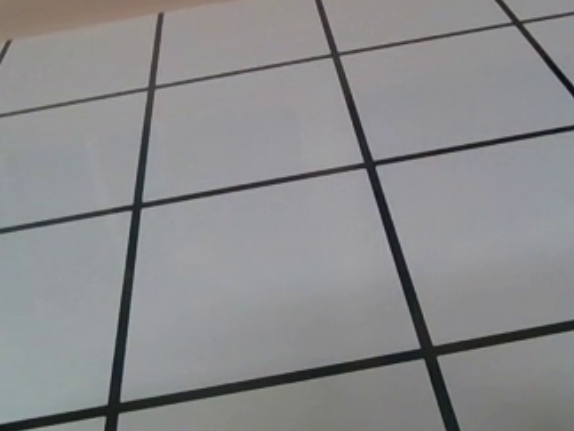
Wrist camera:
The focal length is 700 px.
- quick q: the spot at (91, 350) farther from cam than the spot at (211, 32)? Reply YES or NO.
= NO.
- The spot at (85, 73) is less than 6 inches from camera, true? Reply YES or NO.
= NO.
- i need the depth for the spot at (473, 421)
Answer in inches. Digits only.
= 7.9
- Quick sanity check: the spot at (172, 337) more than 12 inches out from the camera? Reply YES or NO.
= NO.
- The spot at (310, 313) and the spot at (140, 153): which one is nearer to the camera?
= spot at (310, 313)
